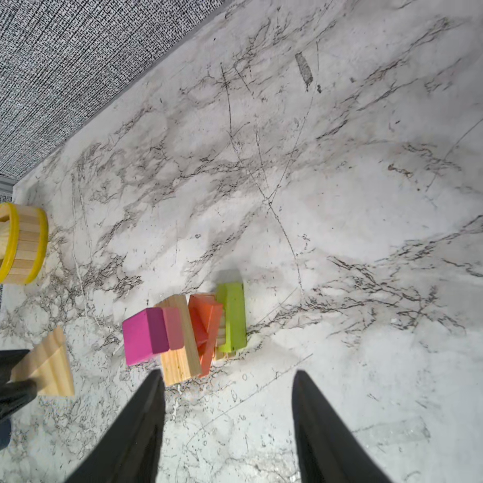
the magenta cube located at (145, 336) width, estimated ... 0.033 m
the magenta cube located at (145, 336) camera depth ... 0.188 m
which farther the wood block located at (43, 366) or the orange block located at (206, 309) ... The orange block
